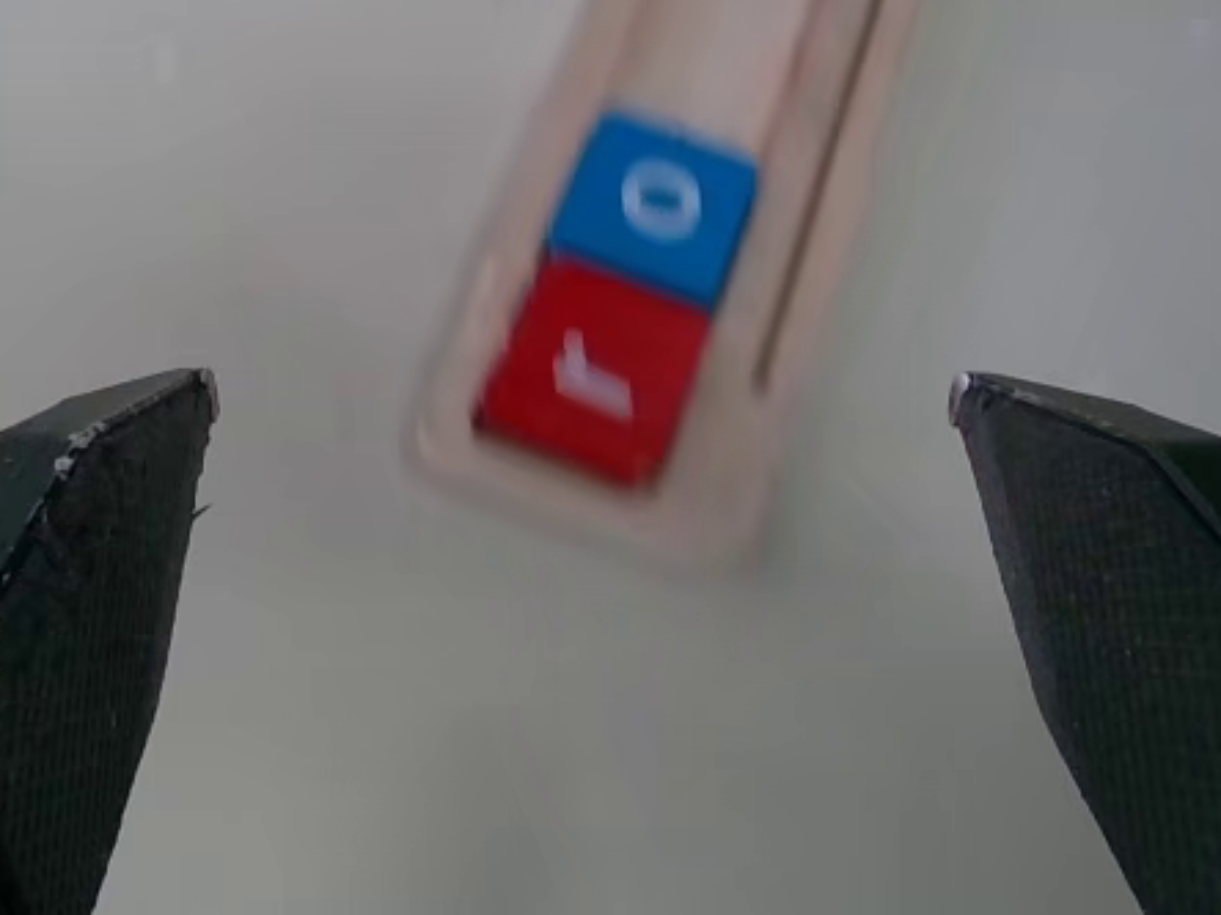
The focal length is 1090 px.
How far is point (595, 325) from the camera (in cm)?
18.3
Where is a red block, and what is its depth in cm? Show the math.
Location: (587, 388)
Opposite edges: (509, 338), (683, 406)
Apparent size = √((683 - 509)² + (406 - 338)²) = 187 px
True size ≈ 3.1 cm
Distance = focal length × true size / apparent size = 1090 × 3.1 / 187 = 18.1 cm
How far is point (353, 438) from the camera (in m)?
0.182
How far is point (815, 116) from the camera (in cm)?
20.7
